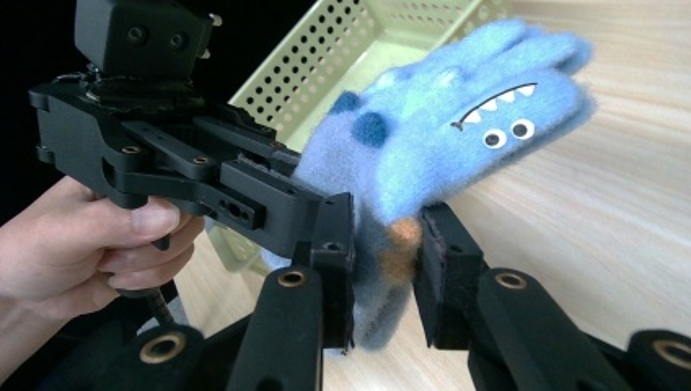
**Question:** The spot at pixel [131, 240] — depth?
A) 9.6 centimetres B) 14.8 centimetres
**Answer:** B

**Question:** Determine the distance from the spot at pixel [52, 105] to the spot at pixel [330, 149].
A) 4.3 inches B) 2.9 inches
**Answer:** A

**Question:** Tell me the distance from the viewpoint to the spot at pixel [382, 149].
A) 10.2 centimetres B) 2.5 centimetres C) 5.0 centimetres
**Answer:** A

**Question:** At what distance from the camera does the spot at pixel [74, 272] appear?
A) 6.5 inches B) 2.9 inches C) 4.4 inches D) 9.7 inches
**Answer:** A

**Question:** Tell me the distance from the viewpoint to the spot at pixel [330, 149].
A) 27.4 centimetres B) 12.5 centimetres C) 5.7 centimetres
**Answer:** B

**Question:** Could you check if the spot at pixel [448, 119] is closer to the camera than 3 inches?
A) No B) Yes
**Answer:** A

